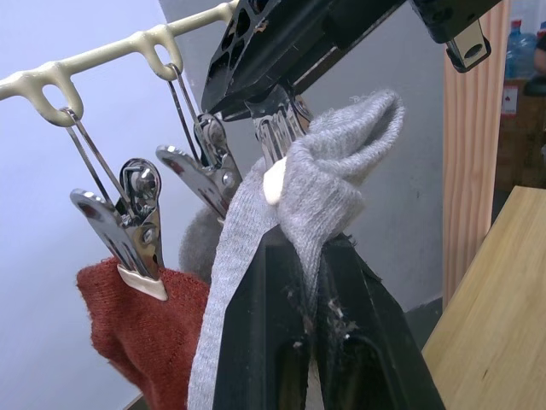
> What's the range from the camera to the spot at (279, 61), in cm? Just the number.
9.8
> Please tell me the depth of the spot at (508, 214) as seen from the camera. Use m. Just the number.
0.367
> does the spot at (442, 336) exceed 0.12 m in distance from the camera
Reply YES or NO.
YES
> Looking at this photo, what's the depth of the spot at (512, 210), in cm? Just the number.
37.1
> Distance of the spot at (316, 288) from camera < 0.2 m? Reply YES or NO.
YES
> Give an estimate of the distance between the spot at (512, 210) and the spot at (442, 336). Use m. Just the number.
0.192
